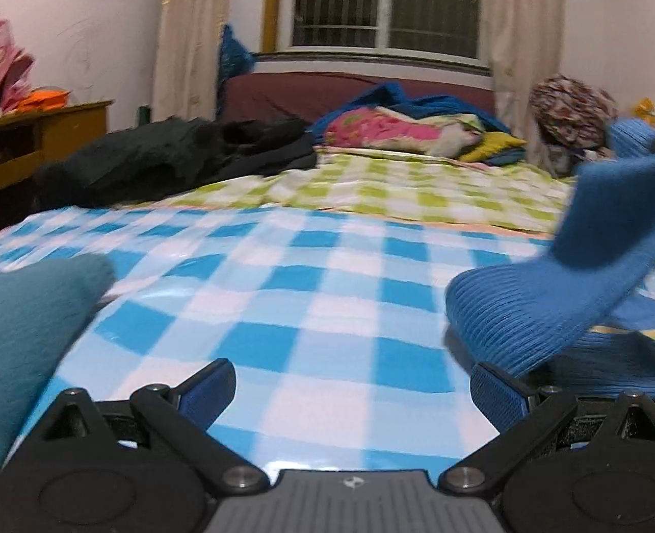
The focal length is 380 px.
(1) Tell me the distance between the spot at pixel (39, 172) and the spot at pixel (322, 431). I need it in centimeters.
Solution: approx. 78.9 cm
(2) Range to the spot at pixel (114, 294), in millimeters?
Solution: approx. 324 mm
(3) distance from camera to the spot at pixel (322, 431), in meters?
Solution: approx. 0.193 m
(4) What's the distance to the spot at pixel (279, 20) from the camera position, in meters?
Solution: approx. 2.112 m
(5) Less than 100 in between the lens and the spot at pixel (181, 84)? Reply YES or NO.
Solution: YES
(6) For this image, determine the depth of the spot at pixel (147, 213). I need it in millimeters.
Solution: approx. 583 mm
